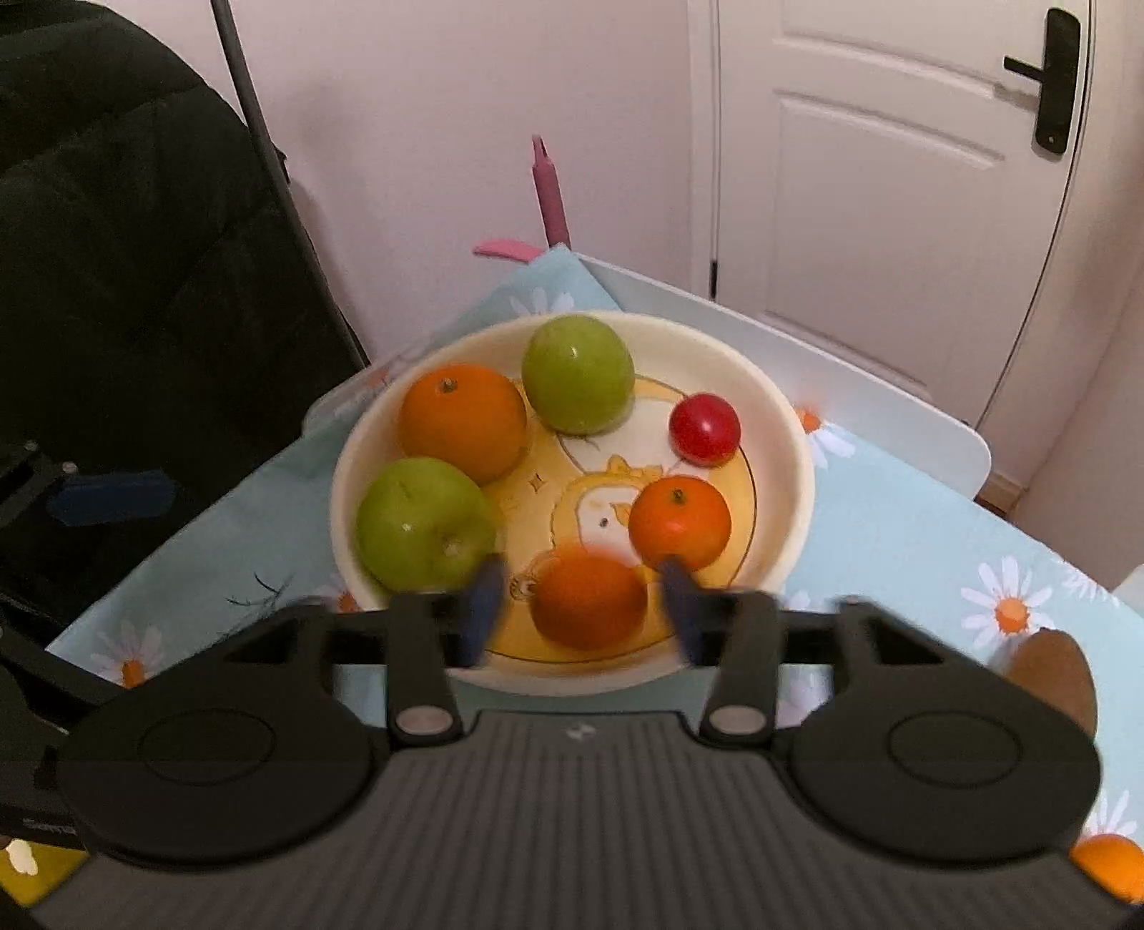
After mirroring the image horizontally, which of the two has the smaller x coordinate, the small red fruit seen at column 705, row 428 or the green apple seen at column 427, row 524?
the small red fruit
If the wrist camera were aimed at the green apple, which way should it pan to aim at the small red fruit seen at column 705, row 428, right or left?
right
